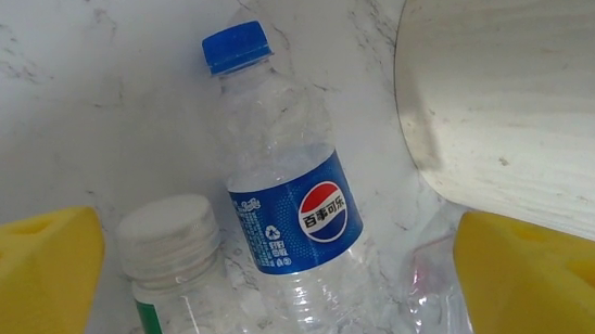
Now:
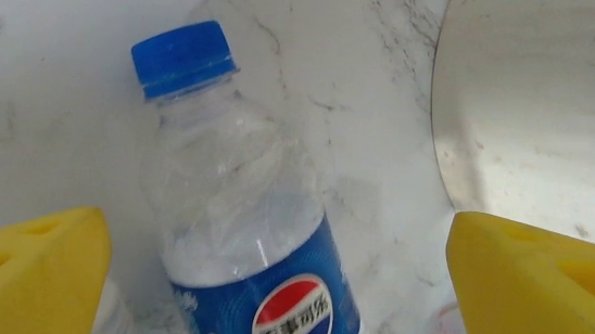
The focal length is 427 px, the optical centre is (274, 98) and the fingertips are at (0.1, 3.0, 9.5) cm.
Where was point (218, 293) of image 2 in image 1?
[274, 193]
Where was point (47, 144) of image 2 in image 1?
[143, 109]
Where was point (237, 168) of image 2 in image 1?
[283, 110]
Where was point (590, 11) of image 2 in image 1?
[494, 11]
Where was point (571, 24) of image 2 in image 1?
[483, 20]
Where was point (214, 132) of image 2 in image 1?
[262, 92]
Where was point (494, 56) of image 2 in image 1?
[436, 47]
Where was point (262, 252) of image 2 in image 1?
[300, 165]
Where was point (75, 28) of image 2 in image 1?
[159, 29]
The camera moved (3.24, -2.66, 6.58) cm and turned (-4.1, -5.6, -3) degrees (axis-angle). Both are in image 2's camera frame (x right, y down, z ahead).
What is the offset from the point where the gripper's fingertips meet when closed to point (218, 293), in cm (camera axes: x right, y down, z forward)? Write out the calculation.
In image 1: (274, 193)
Lens distortion: small
Without the rotation = (274, 193) rotated by (4.1, 5.6, 3) degrees = (311, 163)
Parallax in y = 163 − 293 = -130 px
Pixels from centre = 163 − 98 = 65 px
Depth = (focal length × move down − pixels from centre × move ahead) ÷ parallax = (427 × (-2.66) − 65 × 6.58) ÷ (-130) = (-1135.82 − 427.7) ÷ (-130) = -1563.52 ÷ (-130) = 12.0 cm
Right of the camera = (x − centre x) × depth ÷ focal length = (218 − 274) × 12.0 ÷ 427 = -1.6 cm
Down from the camera = (y − centre y) × depth ÷ focal length = (293 − 98) × 12.0 ÷ 427 = 5.5 cm
Offset = (right, down, depth) − fingertips = (-1.6, 5.5, 12.0) − (0.1, 3.0, 9.5) = (-1.7, 2.5, 2.5) cm
Between the fingers? no
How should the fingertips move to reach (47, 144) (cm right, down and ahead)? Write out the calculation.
In image 1: (143, 109)
Lens distortion: small
Without the rotation = (143, 109) rotated by (4.1, 5.6, 3) degrees = (188, 73)
Parallax in x = 188 − 47 = 141 px
Pixels from centre = 188 − 274 = -86 px
Depth = (focal length × move right − pixels from centre × move ahead) ÷ parallax = (427 × 3.24 − (-86) × 6.58) ÷ 141 = (1383.48 − (-565.88)) ÷ 141 = 1949.36 ÷ 141 = 13.8 cm
Right of the camera = (x − centre x) × depth ÷ focal length = (47 − 274) × 13.8 ÷ 427 = -7.3 cm
Down from the camera = (y − centre y) × depth ÷ focal length = (144 − 98) × 13.8 ÷ 427 = 1.5 cm
Offset = (right, down, depth) − fingertips = (-7.3, 1.5, 13.8) − (0.1, 3.0, 9.5) = (-7.4, -1.5, 4.3) cm
Between the fingers? no
